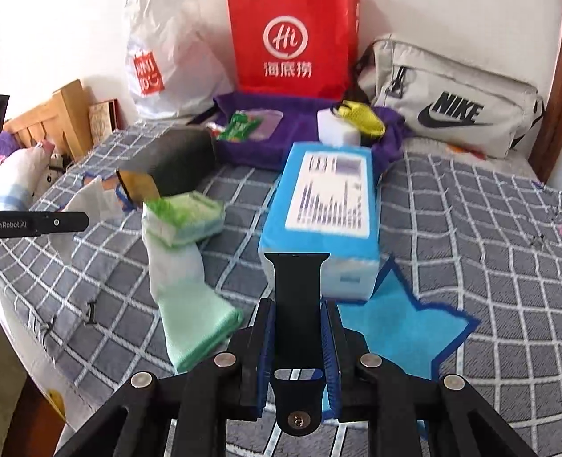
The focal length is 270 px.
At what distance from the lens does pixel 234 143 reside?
14.03 inches

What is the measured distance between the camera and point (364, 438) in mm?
135

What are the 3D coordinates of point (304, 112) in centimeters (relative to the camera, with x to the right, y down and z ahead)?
(4.1, -21.6, 48.1)

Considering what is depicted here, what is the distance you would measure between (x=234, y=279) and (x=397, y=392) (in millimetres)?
197

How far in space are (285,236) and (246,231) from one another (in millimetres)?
93

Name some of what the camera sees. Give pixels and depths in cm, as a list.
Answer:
- black watch strap (298, 304): 11.6 cm
- green tissue pack (186, 220): 24.0 cm
- green cuff (186, 295): 21.1 cm

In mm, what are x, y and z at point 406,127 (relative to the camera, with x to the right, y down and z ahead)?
(221, -182, 430)

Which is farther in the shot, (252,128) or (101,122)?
(101,122)

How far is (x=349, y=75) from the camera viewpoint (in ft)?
1.44

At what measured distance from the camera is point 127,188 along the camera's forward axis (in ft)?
1.03

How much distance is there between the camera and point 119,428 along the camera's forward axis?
4.8 cm

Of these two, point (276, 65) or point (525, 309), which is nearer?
point (525, 309)

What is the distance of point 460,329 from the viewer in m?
0.18

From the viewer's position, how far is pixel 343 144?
0.34 m

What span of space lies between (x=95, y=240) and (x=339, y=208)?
294 mm

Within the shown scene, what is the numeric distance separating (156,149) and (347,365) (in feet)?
1.07

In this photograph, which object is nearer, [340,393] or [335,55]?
[340,393]

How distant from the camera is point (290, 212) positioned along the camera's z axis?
21.6cm
